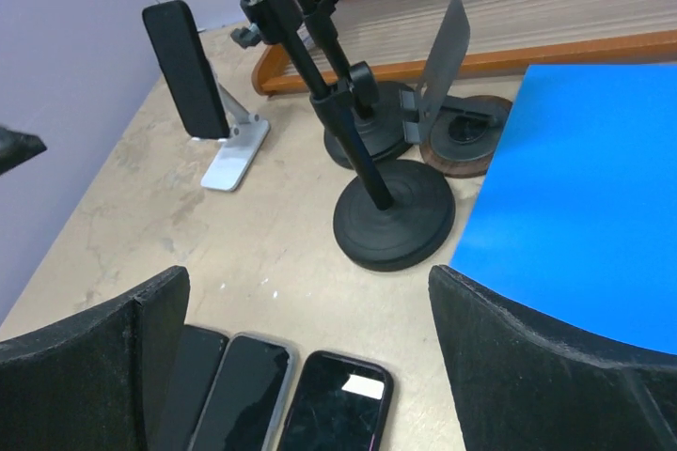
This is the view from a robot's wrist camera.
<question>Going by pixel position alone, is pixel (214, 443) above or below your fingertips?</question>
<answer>Below</answer>
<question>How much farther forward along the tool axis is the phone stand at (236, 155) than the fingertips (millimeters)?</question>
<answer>About 324 mm</answer>
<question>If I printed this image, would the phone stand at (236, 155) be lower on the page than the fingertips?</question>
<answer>No</answer>
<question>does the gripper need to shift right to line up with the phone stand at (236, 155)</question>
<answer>No</answer>
